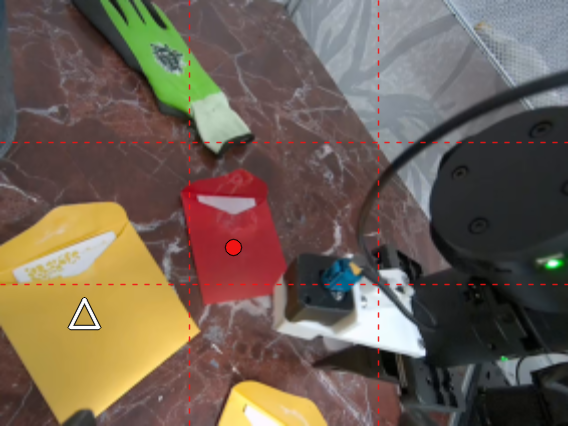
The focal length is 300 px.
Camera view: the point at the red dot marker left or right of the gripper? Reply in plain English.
That's left.

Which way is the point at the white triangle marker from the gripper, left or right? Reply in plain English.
The answer is left.

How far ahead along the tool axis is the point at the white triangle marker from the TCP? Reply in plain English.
About 0.114 metres.

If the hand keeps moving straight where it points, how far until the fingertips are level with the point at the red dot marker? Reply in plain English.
0.218 metres from the fingertips.

